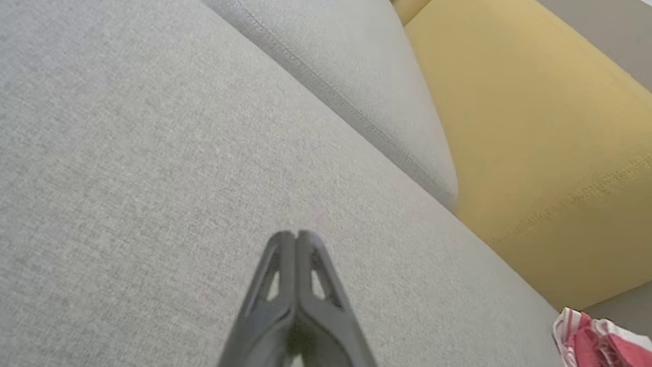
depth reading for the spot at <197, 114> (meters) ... 0.27
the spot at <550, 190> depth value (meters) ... 0.74
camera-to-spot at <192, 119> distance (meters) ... 0.26
